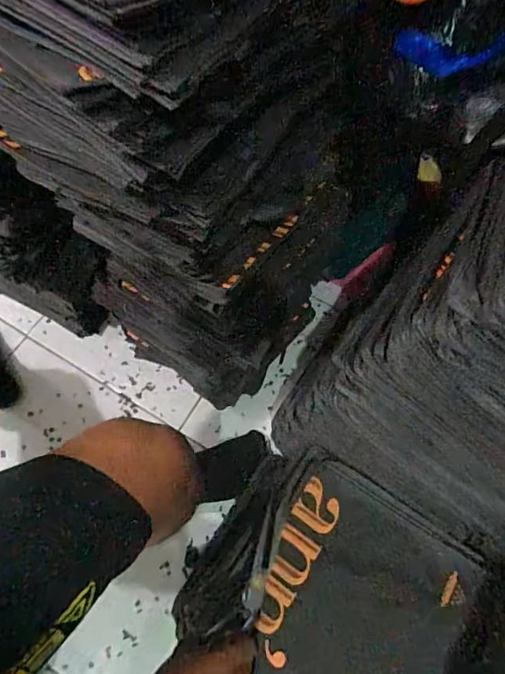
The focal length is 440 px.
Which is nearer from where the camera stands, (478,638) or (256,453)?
(478,638)

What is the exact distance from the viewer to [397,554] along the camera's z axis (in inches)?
25.80

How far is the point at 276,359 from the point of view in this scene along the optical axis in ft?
3.12

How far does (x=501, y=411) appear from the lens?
16.65 inches

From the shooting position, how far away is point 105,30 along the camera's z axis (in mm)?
299

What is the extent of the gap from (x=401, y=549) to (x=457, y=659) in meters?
0.13

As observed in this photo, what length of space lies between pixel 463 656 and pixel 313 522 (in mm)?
228

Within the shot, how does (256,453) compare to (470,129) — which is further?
(256,453)

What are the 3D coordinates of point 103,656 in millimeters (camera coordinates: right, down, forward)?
(-240, 514, 775)

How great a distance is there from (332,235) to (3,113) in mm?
512

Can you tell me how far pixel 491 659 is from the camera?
1.817ft

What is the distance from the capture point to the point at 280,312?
0.89m

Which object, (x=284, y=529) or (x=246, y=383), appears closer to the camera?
(x=284, y=529)

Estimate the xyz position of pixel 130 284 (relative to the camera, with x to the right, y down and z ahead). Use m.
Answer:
(-0.202, -0.090, 0.739)

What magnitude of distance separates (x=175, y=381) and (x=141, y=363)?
0.09 metres

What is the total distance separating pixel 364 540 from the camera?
0.68 metres

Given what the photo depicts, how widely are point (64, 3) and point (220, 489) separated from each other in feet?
2.54

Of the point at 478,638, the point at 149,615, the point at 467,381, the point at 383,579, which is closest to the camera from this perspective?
the point at 467,381

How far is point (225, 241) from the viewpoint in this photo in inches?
25.12

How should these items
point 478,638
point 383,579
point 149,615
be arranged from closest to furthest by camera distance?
1. point 478,638
2. point 383,579
3. point 149,615

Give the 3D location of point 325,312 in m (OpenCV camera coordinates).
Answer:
(0.173, -0.060, 1.034)

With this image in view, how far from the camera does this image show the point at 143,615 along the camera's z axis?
0.79 meters

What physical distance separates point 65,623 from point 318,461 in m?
0.43
